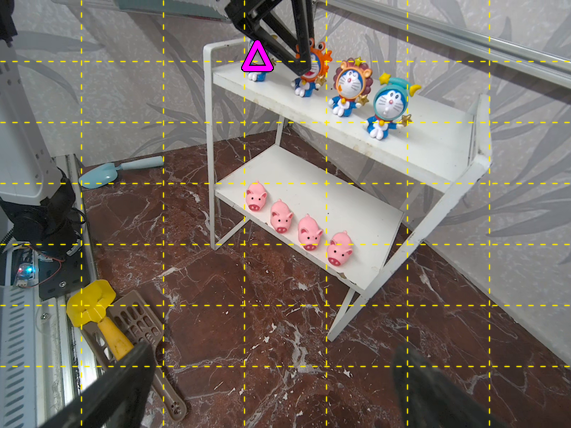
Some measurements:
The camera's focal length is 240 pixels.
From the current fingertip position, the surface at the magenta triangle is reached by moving 0.010 m to the left, 0.116 m up and 0.253 m forward.
